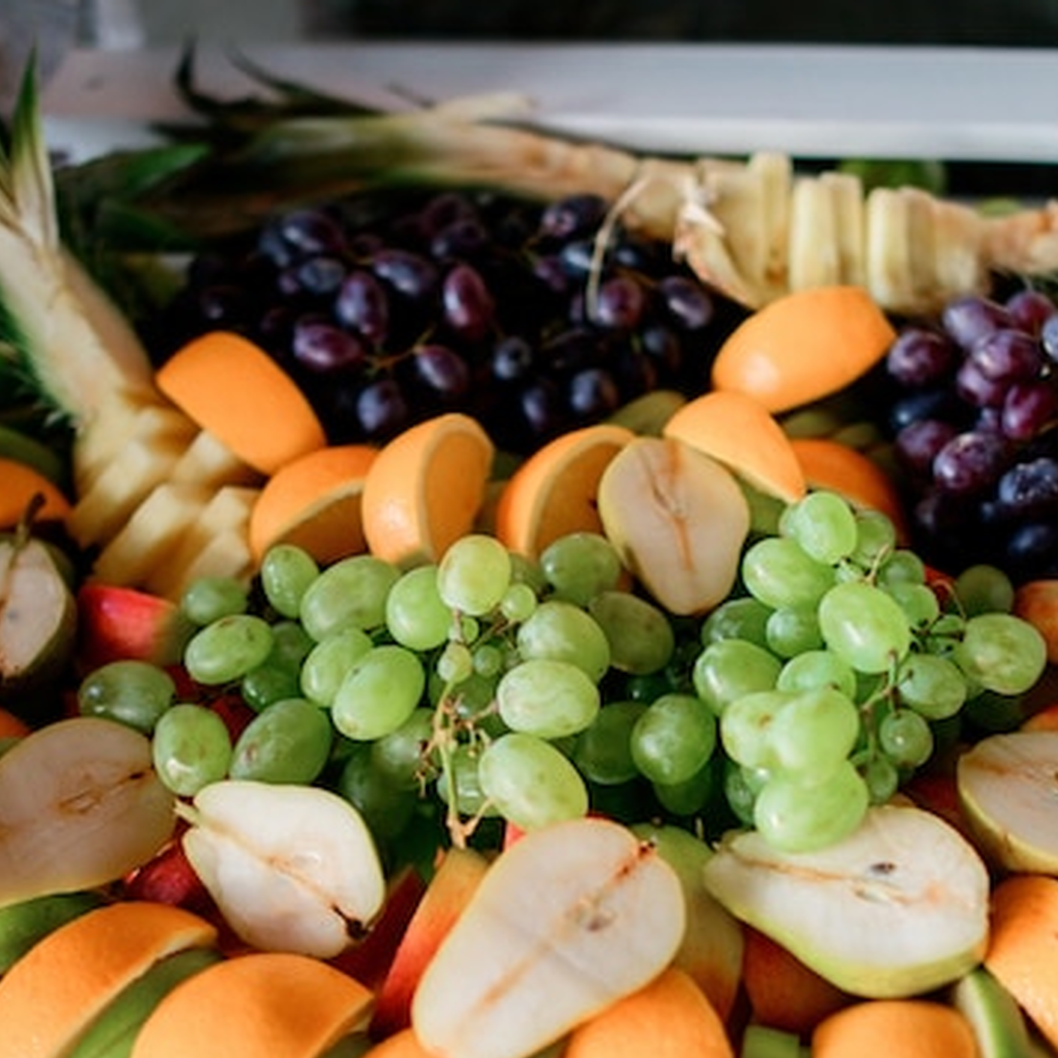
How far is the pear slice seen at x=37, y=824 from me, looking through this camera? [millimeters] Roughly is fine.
Its depth is about 588mm.
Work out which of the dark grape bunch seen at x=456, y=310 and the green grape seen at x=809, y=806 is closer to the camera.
Closer: the green grape
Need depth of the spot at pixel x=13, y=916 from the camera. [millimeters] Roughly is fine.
The camera is 577mm from the spot at pixel x=13, y=916.
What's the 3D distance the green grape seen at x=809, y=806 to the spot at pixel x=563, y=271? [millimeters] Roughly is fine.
316mm
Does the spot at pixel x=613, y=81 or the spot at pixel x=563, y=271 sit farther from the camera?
That's the spot at pixel x=613, y=81.
